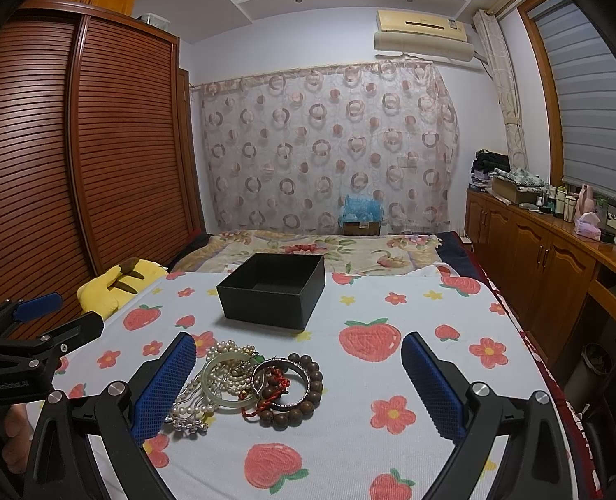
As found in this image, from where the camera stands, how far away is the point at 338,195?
7.142 feet

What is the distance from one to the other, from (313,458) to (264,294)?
0.688ft

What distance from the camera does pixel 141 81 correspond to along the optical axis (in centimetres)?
84.6

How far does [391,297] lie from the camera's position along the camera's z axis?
1.254 feet

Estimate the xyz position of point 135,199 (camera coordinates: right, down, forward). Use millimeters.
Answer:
(-787, -247, 952)

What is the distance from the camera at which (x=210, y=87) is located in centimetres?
195.1

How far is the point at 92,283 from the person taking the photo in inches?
21.60

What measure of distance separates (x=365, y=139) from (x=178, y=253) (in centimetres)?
168.0

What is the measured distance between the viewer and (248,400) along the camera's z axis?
0.214 meters

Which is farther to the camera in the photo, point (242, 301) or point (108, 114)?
point (108, 114)

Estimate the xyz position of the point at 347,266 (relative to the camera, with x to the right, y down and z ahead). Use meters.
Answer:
(0.184, 0.077, 1.172)

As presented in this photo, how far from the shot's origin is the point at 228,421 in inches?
7.70

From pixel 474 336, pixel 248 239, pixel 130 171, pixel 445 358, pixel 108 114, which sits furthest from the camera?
pixel 248 239

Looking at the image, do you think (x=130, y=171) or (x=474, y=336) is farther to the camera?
(x=130, y=171)

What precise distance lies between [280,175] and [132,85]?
4.960ft

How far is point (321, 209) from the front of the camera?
2240 mm

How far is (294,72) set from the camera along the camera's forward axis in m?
1.831

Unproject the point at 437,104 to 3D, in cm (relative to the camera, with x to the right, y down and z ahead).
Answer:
(110.9, -125.8, 169.6)

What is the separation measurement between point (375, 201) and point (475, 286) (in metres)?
1.825

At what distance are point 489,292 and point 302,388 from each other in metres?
0.347

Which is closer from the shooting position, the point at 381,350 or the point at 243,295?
the point at 381,350

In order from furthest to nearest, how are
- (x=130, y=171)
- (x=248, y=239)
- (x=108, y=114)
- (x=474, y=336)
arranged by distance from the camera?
(x=248, y=239)
(x=130, y=171)
(x=108, y=114)
(x=474, y=336)

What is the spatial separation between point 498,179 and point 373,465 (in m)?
1.910
